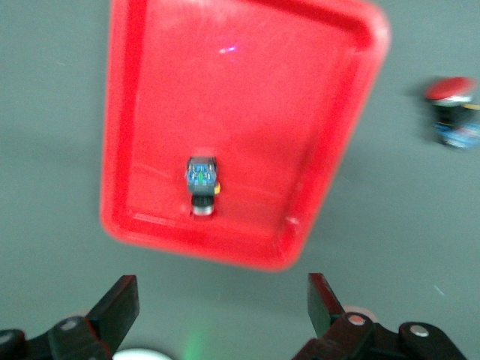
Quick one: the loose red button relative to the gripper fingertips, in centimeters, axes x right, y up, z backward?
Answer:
[24.7, 14.2, -15.9]
